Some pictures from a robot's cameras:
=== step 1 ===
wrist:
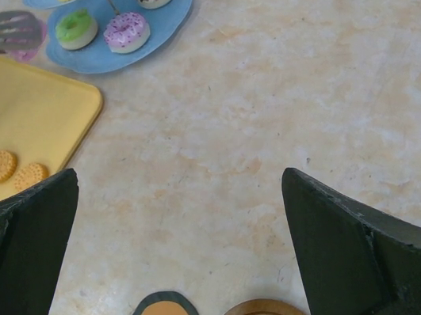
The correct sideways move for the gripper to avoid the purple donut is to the right.
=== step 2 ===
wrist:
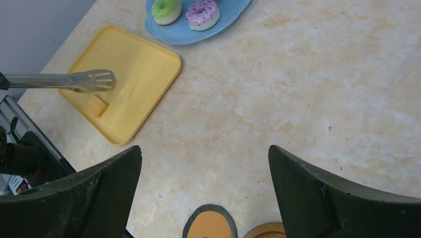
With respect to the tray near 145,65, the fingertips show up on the right side of the frame.
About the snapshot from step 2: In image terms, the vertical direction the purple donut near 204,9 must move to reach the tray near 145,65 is down.
